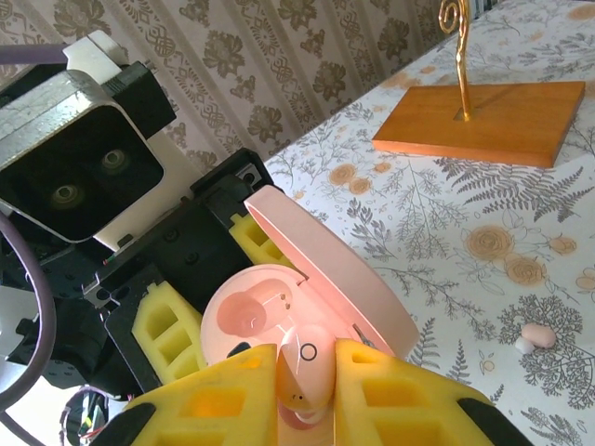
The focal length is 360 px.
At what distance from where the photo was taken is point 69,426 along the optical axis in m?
0.41

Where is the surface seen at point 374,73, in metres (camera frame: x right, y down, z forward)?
(0.141, -0.283, 0.687)

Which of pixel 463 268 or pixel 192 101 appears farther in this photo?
pixel 192 101

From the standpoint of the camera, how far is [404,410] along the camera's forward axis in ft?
0.20

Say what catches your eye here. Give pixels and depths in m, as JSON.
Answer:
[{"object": "earbud", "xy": [307, 367], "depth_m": 0.084}, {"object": "open case", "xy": [256, 311], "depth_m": 0.117}]

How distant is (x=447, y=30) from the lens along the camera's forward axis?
36.6 centimetres

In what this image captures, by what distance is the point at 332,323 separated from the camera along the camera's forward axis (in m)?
0.10

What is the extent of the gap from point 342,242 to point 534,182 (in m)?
0.36

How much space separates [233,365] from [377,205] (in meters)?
0.38

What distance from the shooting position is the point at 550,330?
0.869 feet

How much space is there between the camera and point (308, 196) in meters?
0.50

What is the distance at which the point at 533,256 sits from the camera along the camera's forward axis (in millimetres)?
315

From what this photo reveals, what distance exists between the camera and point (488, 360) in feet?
0.91

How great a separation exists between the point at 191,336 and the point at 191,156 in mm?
566

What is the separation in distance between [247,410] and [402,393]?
31mm

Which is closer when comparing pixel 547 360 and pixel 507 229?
pixel 547 360

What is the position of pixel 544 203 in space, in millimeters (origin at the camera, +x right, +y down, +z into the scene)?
(233, -19, 343)

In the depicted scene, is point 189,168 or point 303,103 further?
point 303,103
